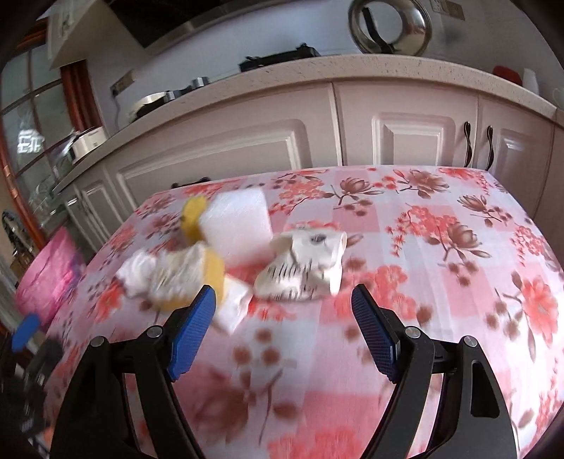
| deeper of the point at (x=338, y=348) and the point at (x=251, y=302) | the point at (x=251, y=302) |
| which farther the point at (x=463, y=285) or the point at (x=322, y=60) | the point at (x=322, y=60) |
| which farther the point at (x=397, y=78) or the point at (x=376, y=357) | the point at (x=397, y=78) |
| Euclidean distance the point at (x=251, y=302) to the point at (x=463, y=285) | 20 centimetres |
